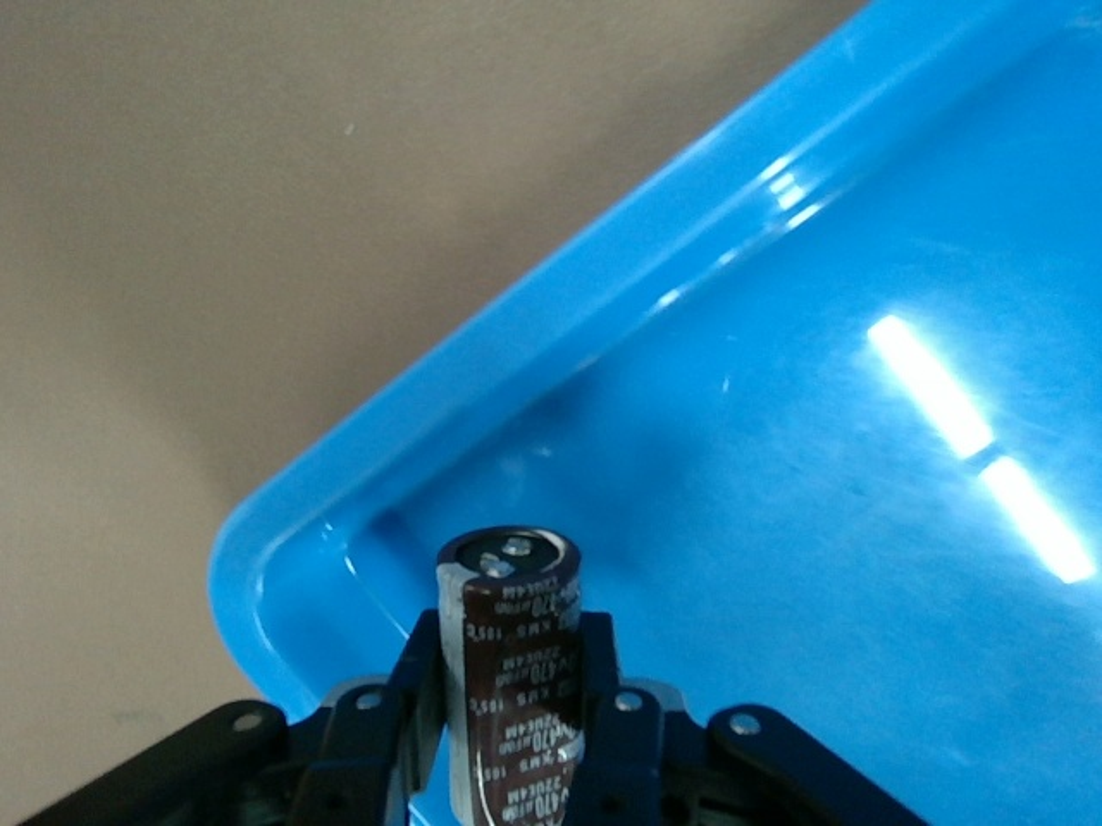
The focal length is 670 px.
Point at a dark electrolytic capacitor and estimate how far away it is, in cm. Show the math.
Pixel: (508, 661)
Edge pixels: (443, 679), (583, 674)
Size in pixels = sqrt((583 - 443)^2 + (679 - 674)^2) = 140 px
Physical size: about 2.8 cm
Distance from the camera = focal length * physical size / size in pixels = 670 * 2.8 / 140 = 13.4 cm
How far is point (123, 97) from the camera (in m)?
0.16
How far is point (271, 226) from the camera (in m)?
0.17
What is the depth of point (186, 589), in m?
0.20
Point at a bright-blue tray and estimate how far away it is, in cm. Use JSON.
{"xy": [569, 284], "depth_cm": 12.4}
